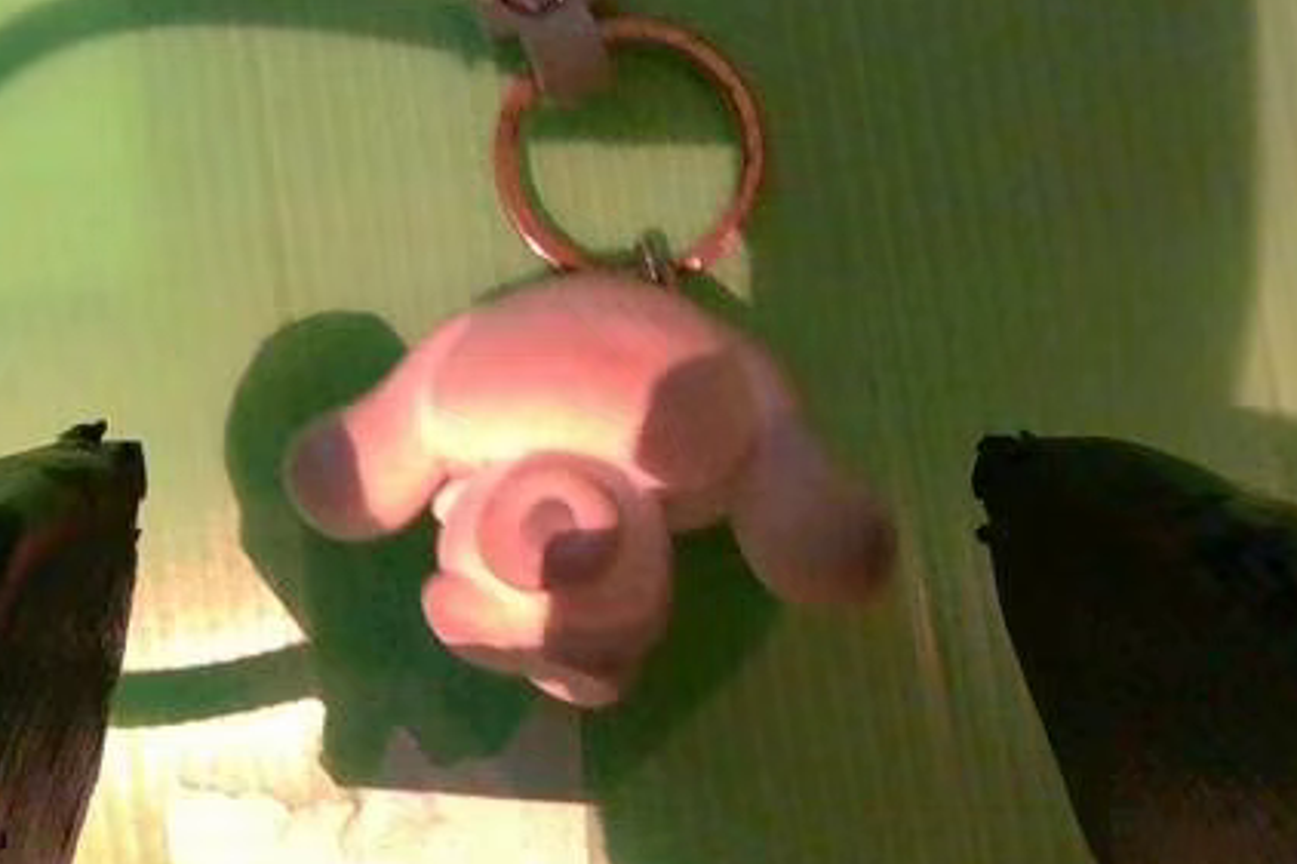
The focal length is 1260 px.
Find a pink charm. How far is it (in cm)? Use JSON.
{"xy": [582, 419], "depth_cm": 10.0}
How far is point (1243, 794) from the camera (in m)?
0.071
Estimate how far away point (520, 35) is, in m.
0.120
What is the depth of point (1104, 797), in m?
0.086
